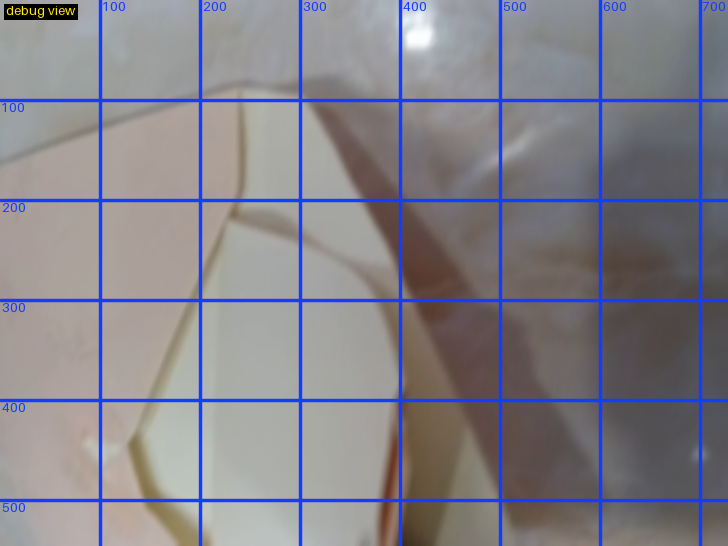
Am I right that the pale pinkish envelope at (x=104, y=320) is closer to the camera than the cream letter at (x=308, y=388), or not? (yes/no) No
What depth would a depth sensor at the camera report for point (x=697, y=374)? Its depth is about 9.2 centimetres.
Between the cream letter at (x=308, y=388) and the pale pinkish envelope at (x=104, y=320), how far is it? Best guess: 5.8 centimetres.
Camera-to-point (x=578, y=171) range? Around 9.1 centimetres.
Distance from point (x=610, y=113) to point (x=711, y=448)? That's roughly 6.3 centimetres.
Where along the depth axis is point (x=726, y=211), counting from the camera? Close to 8.5 centimetres.
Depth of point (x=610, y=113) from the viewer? It's roughly 8.8 centimetres from the lens.
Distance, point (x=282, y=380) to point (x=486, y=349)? Just about 3.7 centimetres.
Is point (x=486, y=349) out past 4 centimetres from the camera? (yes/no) Yes
